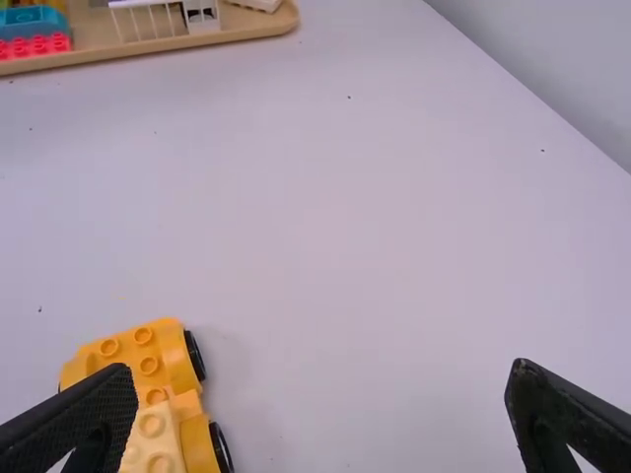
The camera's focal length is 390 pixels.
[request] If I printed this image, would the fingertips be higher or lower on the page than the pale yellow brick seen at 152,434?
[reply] In the image, the fingertips appear higher than the pale yellow brick seen at 152,434.
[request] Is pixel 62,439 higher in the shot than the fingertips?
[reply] No.
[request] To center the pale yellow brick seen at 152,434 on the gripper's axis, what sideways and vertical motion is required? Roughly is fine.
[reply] To line the gripper up with the pale yellow brick seen at 152,434 in its own frame, it should move 7 cm to the left and 6 cm down.
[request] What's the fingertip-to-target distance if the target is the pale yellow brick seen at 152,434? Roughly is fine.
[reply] The pale yellow brick seen at 152,434 is 10 cm away.
